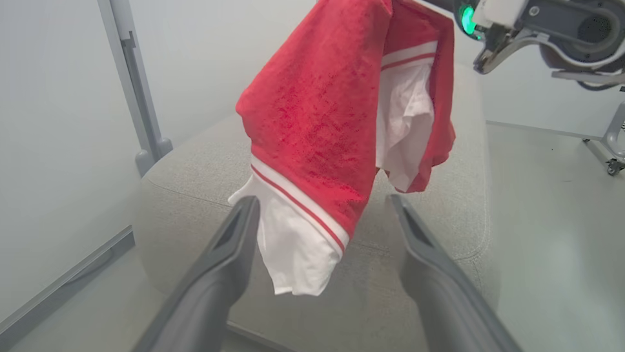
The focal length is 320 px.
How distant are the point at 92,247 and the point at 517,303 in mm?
974

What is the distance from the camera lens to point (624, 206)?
966 mm

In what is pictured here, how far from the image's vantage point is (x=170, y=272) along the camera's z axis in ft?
1.698

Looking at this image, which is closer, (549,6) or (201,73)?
(549,6)

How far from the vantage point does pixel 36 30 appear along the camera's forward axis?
54.4 cm

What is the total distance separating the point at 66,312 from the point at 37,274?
120 mm

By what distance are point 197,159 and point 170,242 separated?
0.135m

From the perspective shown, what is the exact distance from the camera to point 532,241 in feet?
2.726

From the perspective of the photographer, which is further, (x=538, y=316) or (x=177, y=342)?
(x=538, y=316)

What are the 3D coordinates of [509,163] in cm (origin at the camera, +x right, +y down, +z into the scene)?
(78.5, -5.2, 121.1)

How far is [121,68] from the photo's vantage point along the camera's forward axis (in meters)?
0.713

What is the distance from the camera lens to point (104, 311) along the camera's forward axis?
68.6 cm

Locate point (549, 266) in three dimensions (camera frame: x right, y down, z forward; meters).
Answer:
(0.602, 0.229, 0.751)

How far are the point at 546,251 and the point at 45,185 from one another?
1.167 meters

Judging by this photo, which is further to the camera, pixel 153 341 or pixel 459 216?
pixel 459 216

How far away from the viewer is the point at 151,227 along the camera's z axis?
50.1cm

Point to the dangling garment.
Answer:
(321, 96)

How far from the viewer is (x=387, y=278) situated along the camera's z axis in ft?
1.182
